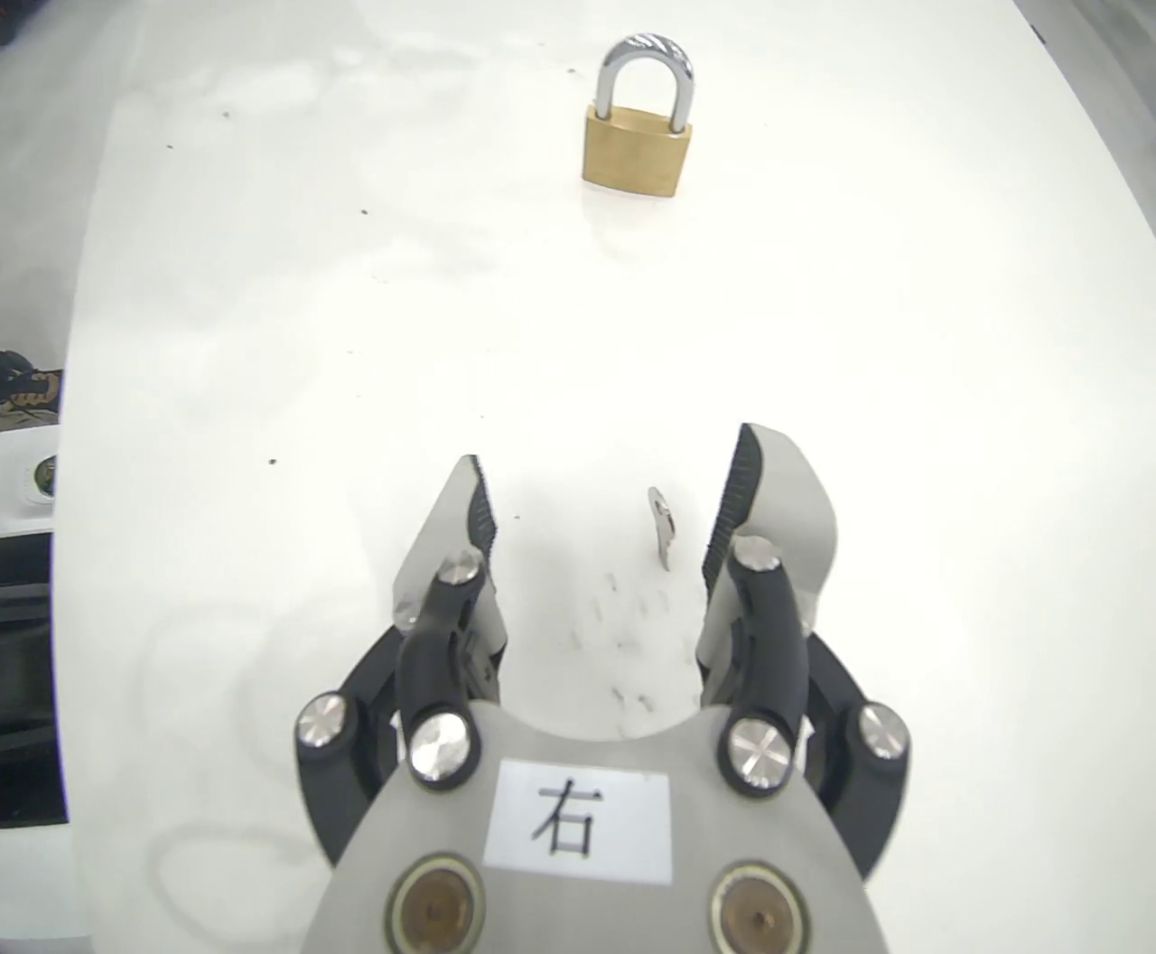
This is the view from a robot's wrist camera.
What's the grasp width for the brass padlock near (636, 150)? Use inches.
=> 1.5 in
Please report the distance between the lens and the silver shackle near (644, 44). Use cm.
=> 15.0 cm
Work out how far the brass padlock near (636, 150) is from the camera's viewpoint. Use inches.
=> 7.0 in
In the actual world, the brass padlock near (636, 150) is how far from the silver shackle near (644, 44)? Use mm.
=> 36 mm
